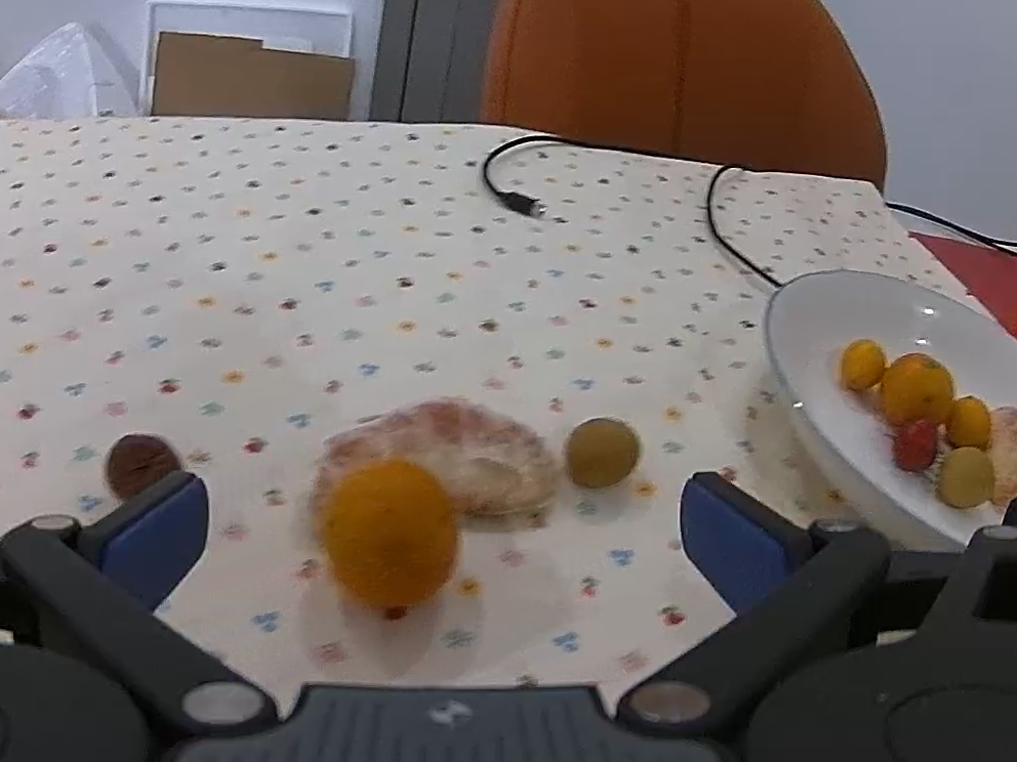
which one is more distant the white plate or the orange chair

The orange chair

Let me know whether the small green-brown fruit exceeds 4.8 centimetres in width. (Y/N)

N

Tell me how far into the scene the small green-brown fruit sits, measured from the camera. (in cm)

25.7 centimetres

